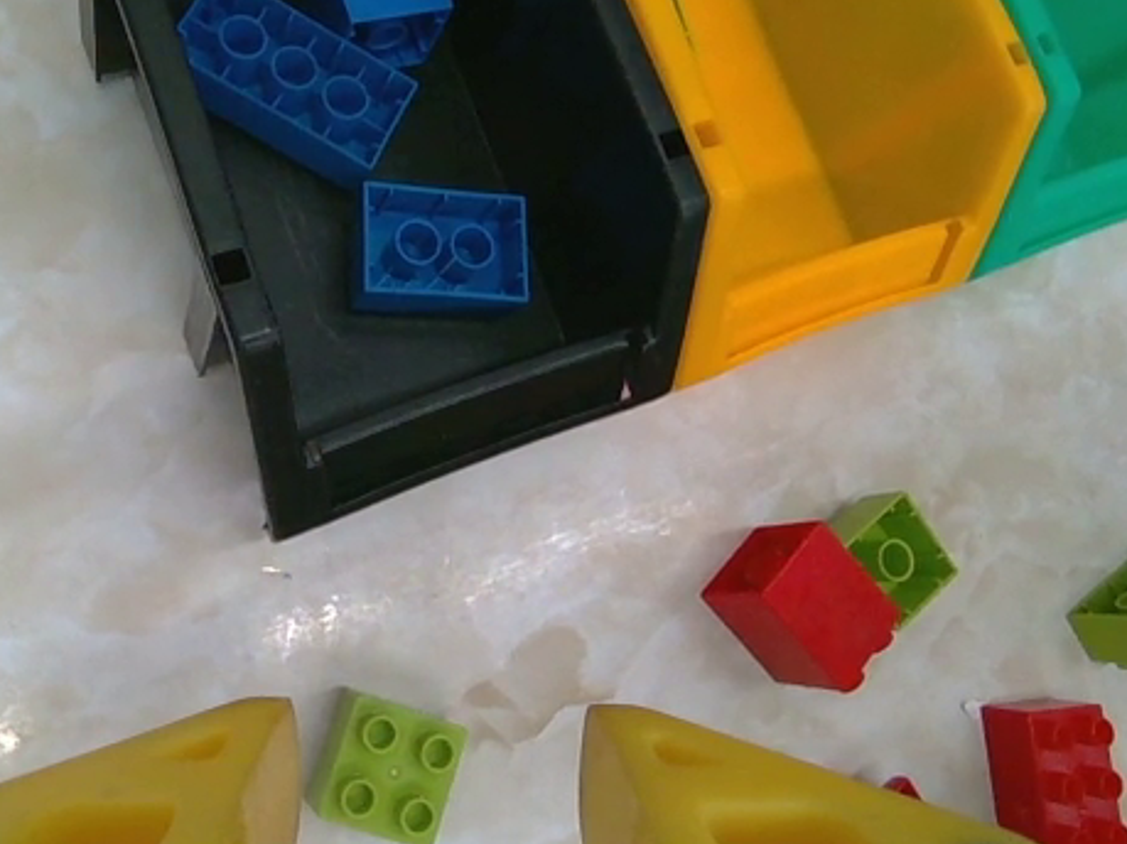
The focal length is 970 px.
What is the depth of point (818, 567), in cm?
27.9
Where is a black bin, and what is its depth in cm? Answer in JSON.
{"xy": [241, 329], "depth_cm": 19.5}
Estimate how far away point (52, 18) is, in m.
0.28
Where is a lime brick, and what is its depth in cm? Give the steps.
Pixel: (389, 766)
Endpoints: (324, 750), (451, 790)
Size in the image = sqrt((451 - 324)^2 + (790 - 750)^2) = 133 px
Real size: about 3.4 cm
Depth = focal length * real size / size in the image = 970 * 3.4 / 133 = 24.8 cm
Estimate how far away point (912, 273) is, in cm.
30.3
